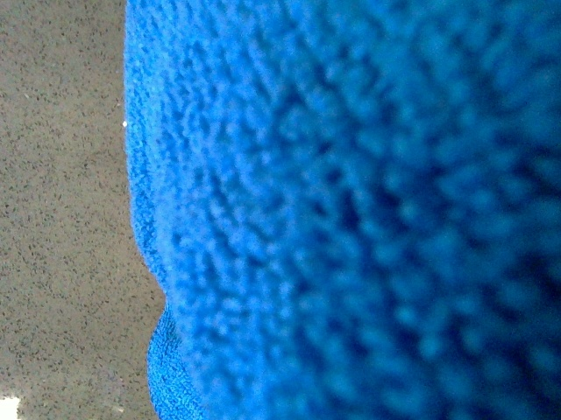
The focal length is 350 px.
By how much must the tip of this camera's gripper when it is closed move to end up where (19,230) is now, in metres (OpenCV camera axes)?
(-0.229, -0.009, 0.192)

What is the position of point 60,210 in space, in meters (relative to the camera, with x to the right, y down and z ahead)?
(-0.189, -0.003, 0.298)

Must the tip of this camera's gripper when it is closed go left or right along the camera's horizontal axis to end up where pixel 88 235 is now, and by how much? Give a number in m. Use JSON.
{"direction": "left", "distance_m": 0.176}

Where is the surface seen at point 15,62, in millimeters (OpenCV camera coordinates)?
(-224, -128, 292)

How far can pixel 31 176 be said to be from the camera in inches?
11.57

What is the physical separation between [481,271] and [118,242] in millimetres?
310

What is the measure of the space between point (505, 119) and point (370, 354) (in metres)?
0.039

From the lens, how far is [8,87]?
0.291 m

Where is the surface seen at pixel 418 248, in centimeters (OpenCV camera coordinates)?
(2.0, 0.5, 5.0)

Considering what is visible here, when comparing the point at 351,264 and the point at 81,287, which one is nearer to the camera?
the point at 351,264

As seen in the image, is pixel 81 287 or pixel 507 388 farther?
pixel 81 287

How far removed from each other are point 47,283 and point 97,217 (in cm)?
6.9

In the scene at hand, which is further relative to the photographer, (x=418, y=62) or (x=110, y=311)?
(x=110, y=311)

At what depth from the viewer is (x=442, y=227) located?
0.050 metres

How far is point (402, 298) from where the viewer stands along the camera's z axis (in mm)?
50

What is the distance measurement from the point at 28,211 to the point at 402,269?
0.337 metres

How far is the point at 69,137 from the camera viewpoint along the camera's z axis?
29.9 cm

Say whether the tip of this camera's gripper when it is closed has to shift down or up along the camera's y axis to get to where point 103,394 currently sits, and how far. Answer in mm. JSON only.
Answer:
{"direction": "down", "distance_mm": 137}

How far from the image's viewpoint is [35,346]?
29.6cm

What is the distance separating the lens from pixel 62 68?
0.977 ft

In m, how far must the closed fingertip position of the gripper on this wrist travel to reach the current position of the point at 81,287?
0.274

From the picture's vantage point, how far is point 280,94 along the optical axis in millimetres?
54

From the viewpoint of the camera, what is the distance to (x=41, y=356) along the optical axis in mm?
296

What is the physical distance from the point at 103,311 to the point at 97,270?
36mm
